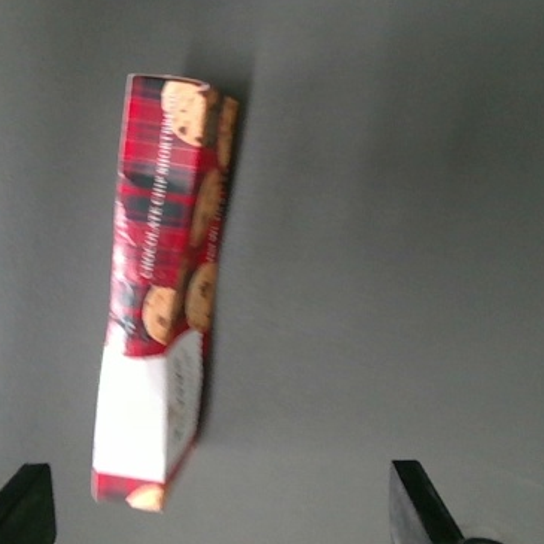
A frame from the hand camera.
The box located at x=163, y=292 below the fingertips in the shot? No.
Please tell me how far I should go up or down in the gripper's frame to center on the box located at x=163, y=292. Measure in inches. 0.8 in up.
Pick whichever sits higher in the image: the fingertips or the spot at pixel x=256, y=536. The fingertips are higher in the image.
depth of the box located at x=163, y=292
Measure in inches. It's 11.8 in away.
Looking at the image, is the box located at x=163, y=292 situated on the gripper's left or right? Left!
